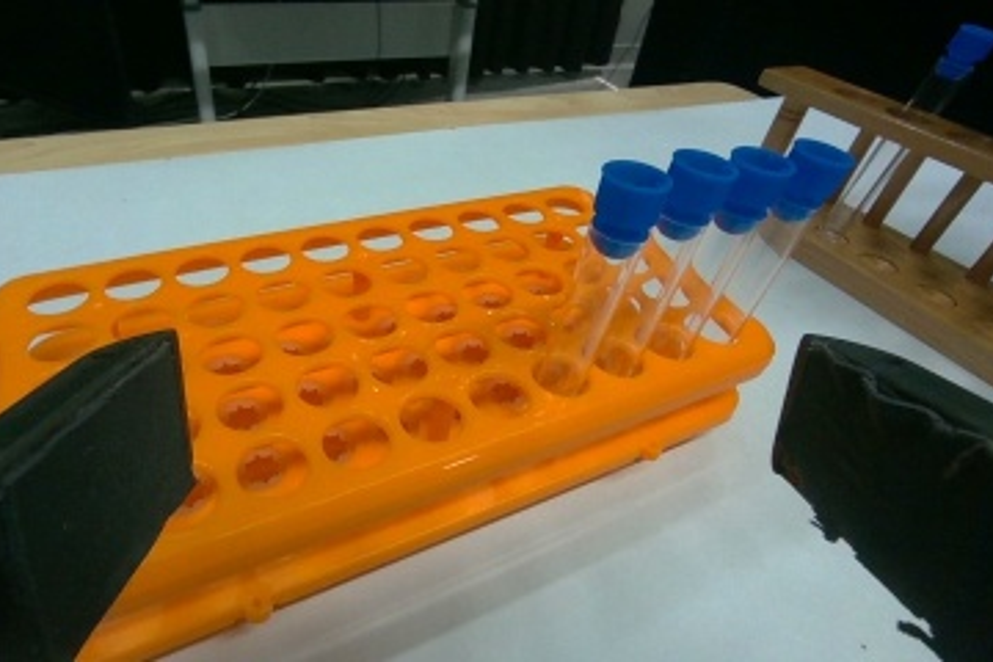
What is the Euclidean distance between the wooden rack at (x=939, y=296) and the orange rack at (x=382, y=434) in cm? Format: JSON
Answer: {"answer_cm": 31.4}
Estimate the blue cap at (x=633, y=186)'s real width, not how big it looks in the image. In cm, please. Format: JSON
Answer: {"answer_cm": 1.4}
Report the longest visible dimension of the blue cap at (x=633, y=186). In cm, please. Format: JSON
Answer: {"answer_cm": 2.2}
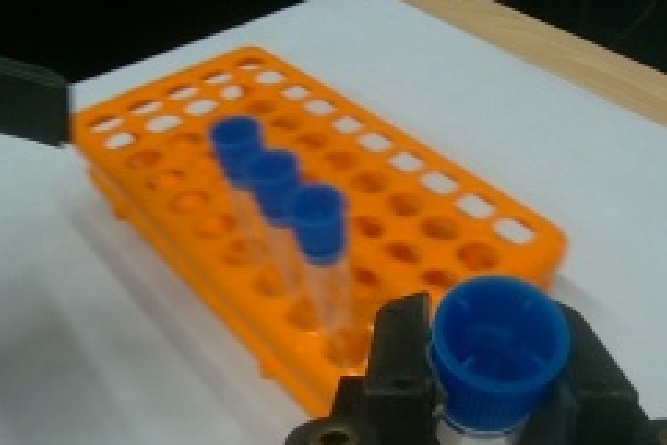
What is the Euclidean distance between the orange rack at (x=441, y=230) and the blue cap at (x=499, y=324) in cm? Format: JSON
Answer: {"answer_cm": 17.8}
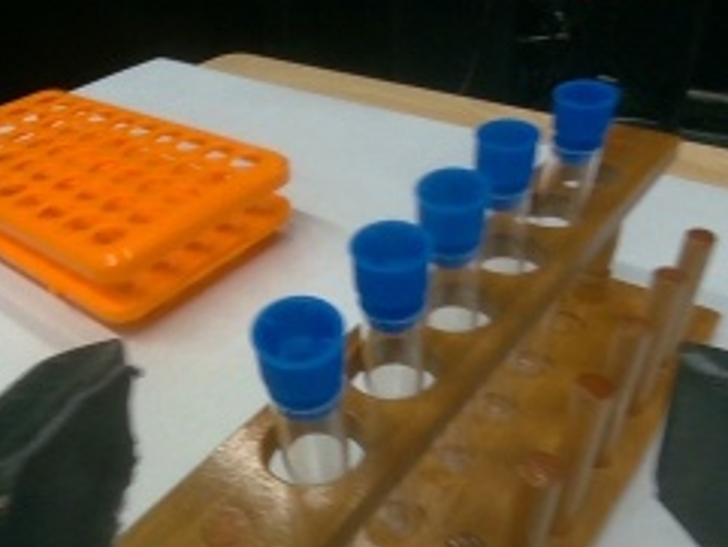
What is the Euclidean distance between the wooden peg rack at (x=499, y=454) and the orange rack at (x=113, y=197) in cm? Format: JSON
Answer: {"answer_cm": 22.8}
